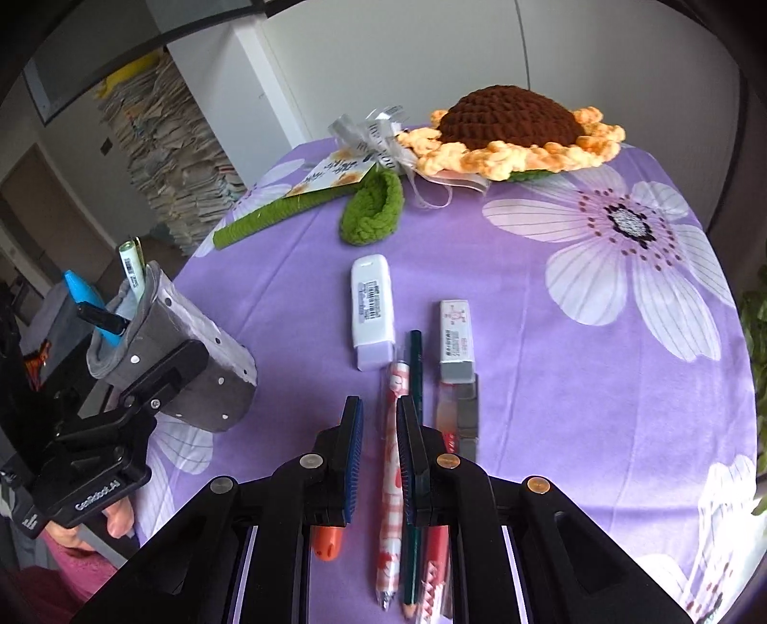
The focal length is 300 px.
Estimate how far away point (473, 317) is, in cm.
17.0
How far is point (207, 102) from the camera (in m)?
0.50
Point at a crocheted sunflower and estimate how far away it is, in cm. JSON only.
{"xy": [493, 135], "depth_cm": 17.7}
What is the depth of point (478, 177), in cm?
20.9
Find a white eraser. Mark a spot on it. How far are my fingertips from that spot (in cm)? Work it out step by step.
Where the fingertips would meet: pixel (383, 409), depth ≈ 12.9 cm
White eraser: pixel (371, 280), depth ≈ 18.4 cm
Forward = object depth - fingertip depth = 18.4 - 12.9 = 5.5 cm
Right of the fingertips ≈ -0.7 cm
Down from the fingertips ≈ -6.6 cm
Distance = sqrt(forward^2 + right^2 + down^2) = sqrt(5.5^2 + (-0.7)^2 + (-6.6)^2) = 8.6 cm
